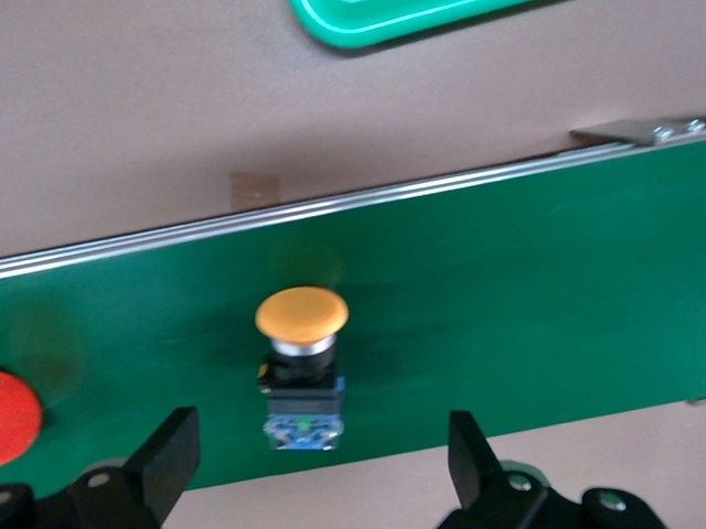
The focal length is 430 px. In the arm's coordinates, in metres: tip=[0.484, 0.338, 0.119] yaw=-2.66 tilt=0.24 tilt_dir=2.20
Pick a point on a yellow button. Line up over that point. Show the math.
Yellow button: at (302, 314)
Where the gripper would land: (328, 374)
Gap right in the image ≈ -0.011 m
Gap up in the image ≈ 0.027 m
Image right, in the arm's axes = (cos(yaw), sin(yaw)) = (cos(-2.66), sin(-2.66)) = (-0.886, -0.463)
Image up, in the arm's axes = (-sin(yaw), cos(yaw)) = (0.463, -0.886)
Move = gap right × image right + gap up × image up = -0.011 × (-0.886, -0.463) + 0.027 × (0.463, -0.886) = (0.022, -0.019) m
Target = tip + move = (0.484, 0.338) + (0.022, -0.019) = (0.506, 0.319) m
Distance to move = √(0.022² + (-0.019)²) = 0.029 m
Lined up to begin with (within 0.02 m)? 0.029 ≥ 0.02, so no
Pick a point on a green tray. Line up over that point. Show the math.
Green tray: at (344, 22)
Where the gripper would land: (328, 374)
Gap right in the image ≈ 0.012 m
Gap up in the image ≈ 0.152 m
Image right, in the arm's axes = (cos(yaw), sin(yaw)) = (cos(-2.66), sin(-2.66)) = (-0.886, -0.463)
Image up, in the arm's axes = (-sin(yaw), cos(yaw)) = (0.463, -0.886)
Move = gap right × image right + gap up × image up = 0.012 × (-0.886, -0.463) + 0.152 × (0.463, -0.886) = (0.060, -0.140) m
Target = tip + move = (0.484, 0.338) + (0.060, -0.140) = (0.544, 0.198) m
Distance to move = √(0.060² + (-0.140)²) = 0.152 m
Lined up to begin with (within 0.02 m)? 0.152 ≥ 0.02, so no
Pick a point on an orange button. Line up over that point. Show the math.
Orange button: at (20, 408)
Where the gripper would land: (328, 374)
Gap right in the image ≈ -0.156 m
Gap up in the image ≈ -0.027 m
Image right, in the arm's axes = (cos(yaw), sin(yaw)) = (cos(-2.66), sin(-2.66)) = (-0.886, -0.463)
Image up, in the arm's axes = (-sin(yaw), cos(yaw)) = (0.463, -0.886)
Move = gap right × image right + gap up × image up = -0.156 × (-0.886, -0.463) + (-0.027) × (0.463, -0.886) = (0.126, 0.096) m
Target = tip + move = (0.484, 0.338) + (0.126, 0.096) = (0.610, 0.434) m
Distance to move = √(0.126² + 0.096²) = 0.158 m
Lined up to begin with (within 0.02 m)? 0.158 ≥ 0.02, so no
